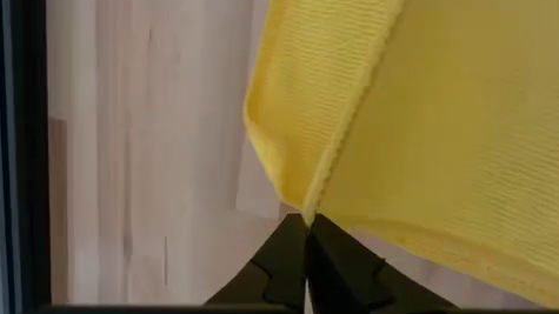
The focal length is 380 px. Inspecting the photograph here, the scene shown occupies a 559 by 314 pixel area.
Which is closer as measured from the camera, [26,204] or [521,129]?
[521,129]

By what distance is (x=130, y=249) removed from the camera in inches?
8.27

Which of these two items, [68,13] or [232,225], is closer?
[232,225]

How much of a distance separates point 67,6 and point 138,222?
12.3 cm

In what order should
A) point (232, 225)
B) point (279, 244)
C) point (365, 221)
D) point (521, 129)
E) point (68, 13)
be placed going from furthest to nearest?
point (68, 13)
point (232, 225)
point (365, 221)
point (521, 129)
point (279, 244)

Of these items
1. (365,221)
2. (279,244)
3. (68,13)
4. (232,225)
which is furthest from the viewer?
(68,13)

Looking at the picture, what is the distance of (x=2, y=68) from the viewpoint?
0.210m

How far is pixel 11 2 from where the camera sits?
20.1 cm

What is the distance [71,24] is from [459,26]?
7.54 inches

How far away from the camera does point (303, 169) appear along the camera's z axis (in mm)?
155

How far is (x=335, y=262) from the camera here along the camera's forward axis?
0.241ft

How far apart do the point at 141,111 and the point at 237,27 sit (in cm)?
6.7

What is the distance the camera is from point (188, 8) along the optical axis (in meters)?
0.175

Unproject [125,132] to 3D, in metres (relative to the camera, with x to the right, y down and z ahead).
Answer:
(-0.081, -0.013, 0.200)

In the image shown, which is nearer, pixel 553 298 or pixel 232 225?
pixel 553 298

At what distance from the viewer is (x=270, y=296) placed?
6.1 centimetres

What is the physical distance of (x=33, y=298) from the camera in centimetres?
23.5

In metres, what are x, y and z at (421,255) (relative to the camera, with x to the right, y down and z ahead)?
(0.053, 0.037, 0.141)

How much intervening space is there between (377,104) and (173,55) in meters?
0.100

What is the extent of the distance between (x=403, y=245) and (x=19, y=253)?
0.221 meters

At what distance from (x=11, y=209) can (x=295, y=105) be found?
188 mm

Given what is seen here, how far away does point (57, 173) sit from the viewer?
22.6 centimetres

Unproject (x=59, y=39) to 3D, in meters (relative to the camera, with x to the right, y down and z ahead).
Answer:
(-0.122, -0.065, 0.211)
